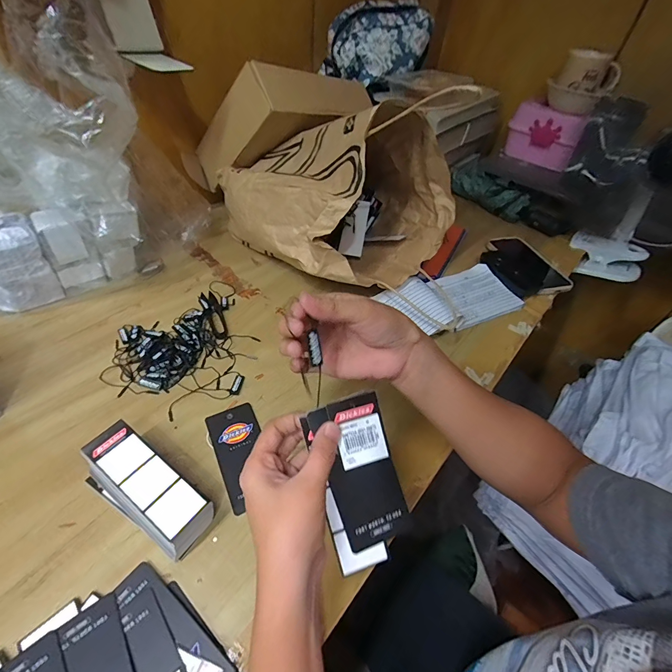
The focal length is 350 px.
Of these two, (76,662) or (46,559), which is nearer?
(76,662)

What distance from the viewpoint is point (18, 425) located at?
357 millimetres

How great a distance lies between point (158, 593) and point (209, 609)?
0.136 feet

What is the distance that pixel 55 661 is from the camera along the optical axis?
0.24m

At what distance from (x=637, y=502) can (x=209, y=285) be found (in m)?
0.53

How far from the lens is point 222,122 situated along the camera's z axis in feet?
1.87

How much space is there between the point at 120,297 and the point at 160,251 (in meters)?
0.12

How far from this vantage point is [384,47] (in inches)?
26.58

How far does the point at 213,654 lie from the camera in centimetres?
24.9

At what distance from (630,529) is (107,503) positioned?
16.29 inches

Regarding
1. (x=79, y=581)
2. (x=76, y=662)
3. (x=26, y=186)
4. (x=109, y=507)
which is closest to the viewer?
(x=76, y=662)

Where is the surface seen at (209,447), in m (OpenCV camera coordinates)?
(-0.129, 0.113, 0.360)

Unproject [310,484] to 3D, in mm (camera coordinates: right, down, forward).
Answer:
(-16, 96, 229)

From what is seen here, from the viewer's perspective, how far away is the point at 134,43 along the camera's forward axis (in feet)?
1.42

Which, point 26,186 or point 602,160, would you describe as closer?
point 26,186

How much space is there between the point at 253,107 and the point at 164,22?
0.544 ft

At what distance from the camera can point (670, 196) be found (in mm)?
604

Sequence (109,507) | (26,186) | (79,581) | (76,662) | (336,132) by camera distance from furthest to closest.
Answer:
(336,132)
(26,186)
(109,507)
(79,581)
(76,662)

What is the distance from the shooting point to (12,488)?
317mm

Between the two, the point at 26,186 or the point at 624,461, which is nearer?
the point at 26,186

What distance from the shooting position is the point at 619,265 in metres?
0.70

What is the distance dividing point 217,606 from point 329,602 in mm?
87

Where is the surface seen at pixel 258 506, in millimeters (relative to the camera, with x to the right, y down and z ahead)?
(-49, 108, 225)
